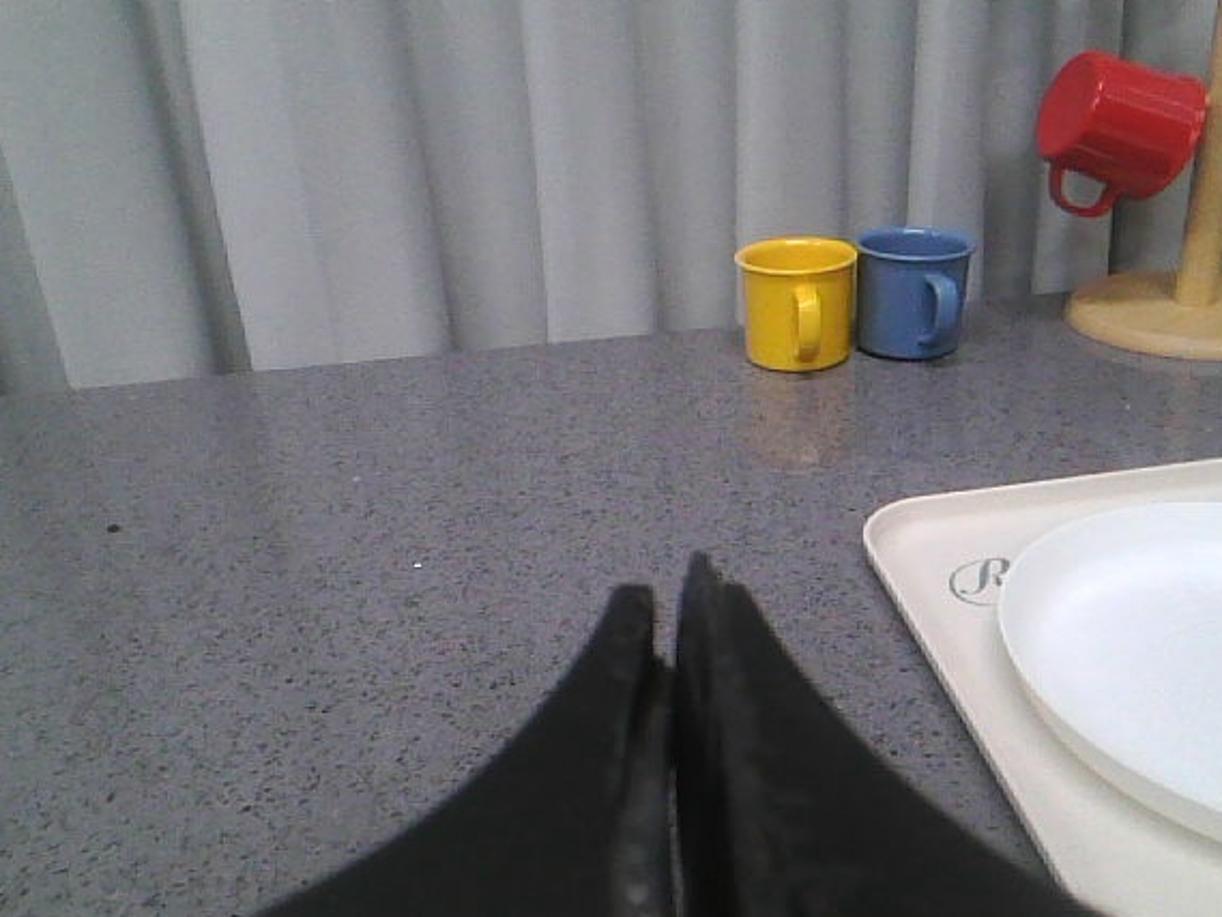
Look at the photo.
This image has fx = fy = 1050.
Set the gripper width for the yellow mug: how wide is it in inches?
2.6
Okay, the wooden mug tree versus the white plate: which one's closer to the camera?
white plate
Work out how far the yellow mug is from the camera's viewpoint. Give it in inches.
25.0
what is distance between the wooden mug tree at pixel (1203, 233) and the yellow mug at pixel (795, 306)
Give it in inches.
10.6
